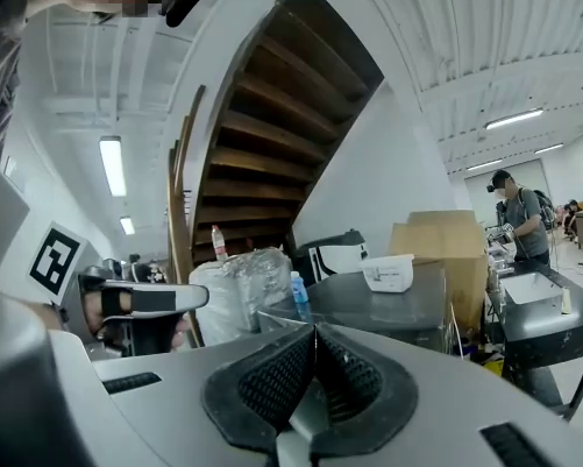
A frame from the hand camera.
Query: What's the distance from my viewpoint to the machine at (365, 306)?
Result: Approx. 0.398m
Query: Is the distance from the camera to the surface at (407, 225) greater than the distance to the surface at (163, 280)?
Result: No
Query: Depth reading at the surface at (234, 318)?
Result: Approx. 0.880m
